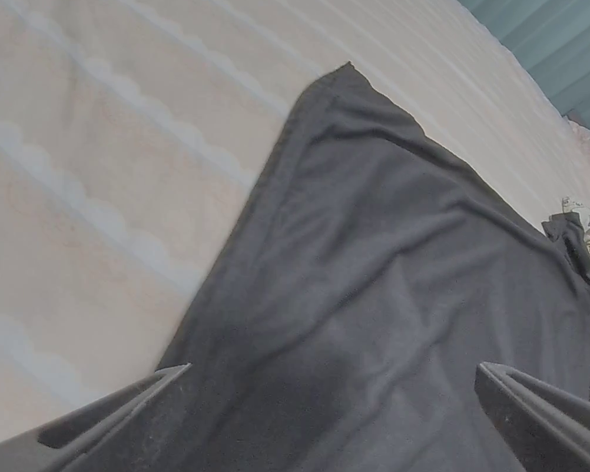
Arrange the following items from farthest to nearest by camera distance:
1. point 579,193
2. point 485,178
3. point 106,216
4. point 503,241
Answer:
point 579,193 → point 485,178 → point 503,241 → point 106,216

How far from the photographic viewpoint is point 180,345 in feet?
0.485

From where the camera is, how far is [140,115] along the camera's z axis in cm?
18.6

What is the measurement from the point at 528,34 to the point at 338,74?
4.954 feet

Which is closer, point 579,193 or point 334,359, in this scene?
point 334,359

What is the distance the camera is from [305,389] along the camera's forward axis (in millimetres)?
163

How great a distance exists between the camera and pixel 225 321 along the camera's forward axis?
0.162 m

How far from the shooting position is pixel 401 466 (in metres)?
0.164

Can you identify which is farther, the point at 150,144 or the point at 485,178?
the point at 485,178

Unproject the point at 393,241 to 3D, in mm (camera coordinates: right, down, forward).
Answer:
(77, 4, 234)

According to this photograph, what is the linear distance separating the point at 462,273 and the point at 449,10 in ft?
2.846

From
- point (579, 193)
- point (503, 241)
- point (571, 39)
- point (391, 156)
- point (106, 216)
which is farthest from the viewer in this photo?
point (571, 39)

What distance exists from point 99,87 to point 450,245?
31.4cm

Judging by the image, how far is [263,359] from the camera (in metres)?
0.162

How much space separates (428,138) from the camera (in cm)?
30.0

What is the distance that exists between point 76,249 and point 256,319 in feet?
0.340

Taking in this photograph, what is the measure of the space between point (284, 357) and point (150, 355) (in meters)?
0.071

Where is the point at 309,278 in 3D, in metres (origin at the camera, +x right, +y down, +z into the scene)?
(0.009, 0.027, 0.192)

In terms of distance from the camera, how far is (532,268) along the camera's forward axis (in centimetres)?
32.5

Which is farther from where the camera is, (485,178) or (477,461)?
(485,178)

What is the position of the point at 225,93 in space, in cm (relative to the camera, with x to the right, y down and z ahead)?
(-5.5, -10.9, 22.3)

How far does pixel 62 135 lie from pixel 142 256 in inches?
3.64

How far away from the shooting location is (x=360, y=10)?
0.391m
